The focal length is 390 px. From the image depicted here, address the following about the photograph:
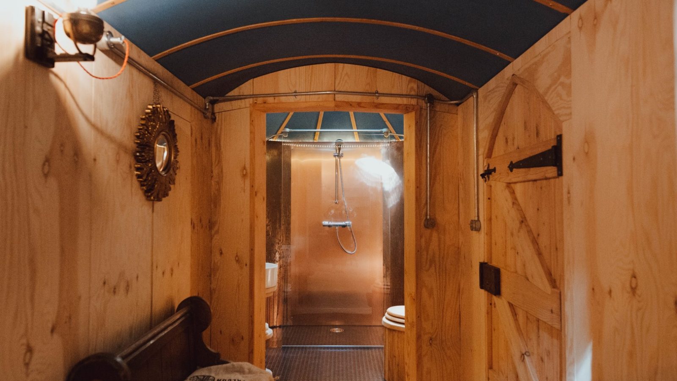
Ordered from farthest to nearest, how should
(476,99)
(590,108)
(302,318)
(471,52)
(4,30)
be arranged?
(302,318), (476,99), (471,52), (590,108), (4,30)

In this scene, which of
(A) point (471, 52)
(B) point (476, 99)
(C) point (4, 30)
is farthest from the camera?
(B) point (476, 99)

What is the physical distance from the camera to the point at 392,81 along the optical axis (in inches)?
109

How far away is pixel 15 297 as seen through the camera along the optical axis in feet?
3.67

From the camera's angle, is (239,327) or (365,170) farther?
(365,170)

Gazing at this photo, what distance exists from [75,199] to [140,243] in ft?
1.66

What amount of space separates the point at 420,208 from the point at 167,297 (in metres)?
1.68

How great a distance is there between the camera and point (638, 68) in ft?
3.87

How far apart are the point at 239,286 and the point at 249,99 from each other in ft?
4.25

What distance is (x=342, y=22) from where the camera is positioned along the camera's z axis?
207cm

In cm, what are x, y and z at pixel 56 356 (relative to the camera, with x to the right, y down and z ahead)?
(-93, 54, 129)

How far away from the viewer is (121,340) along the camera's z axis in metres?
1.69

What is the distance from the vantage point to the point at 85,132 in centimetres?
147

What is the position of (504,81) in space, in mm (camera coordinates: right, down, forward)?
(907, -594, 2160)

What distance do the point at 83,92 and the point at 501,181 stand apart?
202 centimetres

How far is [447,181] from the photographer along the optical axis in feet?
9.14

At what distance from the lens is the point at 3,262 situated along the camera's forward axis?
1.08 metres

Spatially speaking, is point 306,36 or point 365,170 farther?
point 365,170

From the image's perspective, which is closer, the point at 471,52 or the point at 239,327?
the point at 471,52

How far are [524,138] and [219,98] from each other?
1974mm

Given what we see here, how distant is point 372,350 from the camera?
415 centimetres

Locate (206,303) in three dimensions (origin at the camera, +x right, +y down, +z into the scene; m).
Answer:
(-0.73, 0.62, 2.18)

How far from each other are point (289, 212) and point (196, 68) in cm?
279
